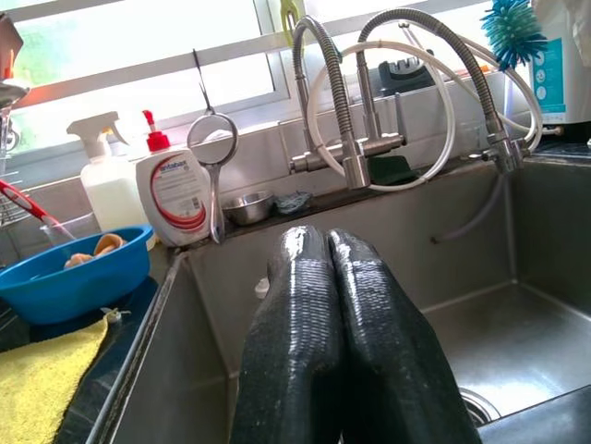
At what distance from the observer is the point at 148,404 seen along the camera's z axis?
10.06 inches

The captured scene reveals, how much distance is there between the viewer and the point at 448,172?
22.27 inches

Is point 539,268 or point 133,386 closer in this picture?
point 133,386

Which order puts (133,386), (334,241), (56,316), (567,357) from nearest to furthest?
1. (334,241)
2. (133,386)
3. (56,316)
4. (567,357)

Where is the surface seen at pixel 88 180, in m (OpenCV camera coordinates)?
(-0.284, -0.053, 0.503)

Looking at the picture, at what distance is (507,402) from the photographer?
42.4 cm

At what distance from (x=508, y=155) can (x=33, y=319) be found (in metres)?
0.539

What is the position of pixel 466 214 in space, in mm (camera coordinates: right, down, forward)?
(265, -10, 588)

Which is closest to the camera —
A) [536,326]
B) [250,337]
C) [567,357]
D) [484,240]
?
[250,337]

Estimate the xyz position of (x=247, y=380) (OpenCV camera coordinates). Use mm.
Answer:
(-8, 25, 59)

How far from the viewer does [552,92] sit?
0.544 m

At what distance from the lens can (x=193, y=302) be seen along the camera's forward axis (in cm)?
48.5

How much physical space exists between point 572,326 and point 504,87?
371 millimetres

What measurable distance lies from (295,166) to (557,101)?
1.279ft

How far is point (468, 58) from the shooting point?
1.454 feet

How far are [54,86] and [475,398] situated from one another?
68.4 centimetres

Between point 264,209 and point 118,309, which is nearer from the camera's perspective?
point 118,309

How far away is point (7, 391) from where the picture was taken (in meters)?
0.250

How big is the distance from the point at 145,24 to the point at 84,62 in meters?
0.113

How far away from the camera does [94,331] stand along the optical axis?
1.018ft

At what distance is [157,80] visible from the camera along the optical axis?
555 millimetres

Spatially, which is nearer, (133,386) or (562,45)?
(133,386)

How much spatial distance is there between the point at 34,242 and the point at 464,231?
63.7 cm
